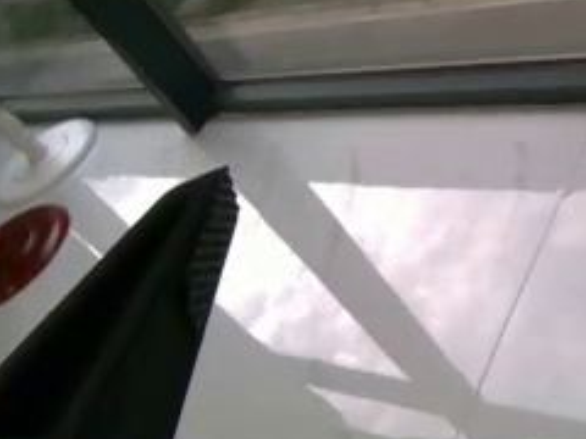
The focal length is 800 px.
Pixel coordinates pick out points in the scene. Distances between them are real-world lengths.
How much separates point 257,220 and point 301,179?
166 millimetres

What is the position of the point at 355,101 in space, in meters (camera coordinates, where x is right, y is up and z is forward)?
(0.182, 0.340, 2.302)

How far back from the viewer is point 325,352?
177.0 cm

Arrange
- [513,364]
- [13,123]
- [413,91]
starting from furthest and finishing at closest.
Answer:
[13,123]
[413,91]
[513,364]

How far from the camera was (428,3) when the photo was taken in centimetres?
199.9

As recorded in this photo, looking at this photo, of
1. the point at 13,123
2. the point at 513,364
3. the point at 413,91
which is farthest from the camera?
the point at 13,123

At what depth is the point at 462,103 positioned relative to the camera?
2.058 meters

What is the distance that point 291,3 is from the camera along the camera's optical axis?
7.454ft

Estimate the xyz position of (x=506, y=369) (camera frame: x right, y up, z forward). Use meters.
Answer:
(0.405, -0.288, 1.479)

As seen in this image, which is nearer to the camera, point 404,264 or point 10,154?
point 404,264

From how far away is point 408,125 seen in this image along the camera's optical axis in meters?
2.147

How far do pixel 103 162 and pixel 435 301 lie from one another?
5.297 ft

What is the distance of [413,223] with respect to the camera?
188.4cm

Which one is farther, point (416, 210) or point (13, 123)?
point (13, 123)

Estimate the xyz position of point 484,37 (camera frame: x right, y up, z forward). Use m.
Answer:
(0.486, 0.467, 1.986)

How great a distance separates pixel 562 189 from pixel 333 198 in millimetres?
641

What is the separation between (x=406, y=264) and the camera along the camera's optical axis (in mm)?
1812

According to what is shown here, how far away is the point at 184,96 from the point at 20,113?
1.151 m

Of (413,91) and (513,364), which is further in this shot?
(413,91)

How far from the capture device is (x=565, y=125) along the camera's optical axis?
1.823m

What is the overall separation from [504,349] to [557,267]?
21.2 cm

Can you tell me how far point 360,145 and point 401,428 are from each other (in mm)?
910

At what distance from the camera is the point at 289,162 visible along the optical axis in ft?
7.667
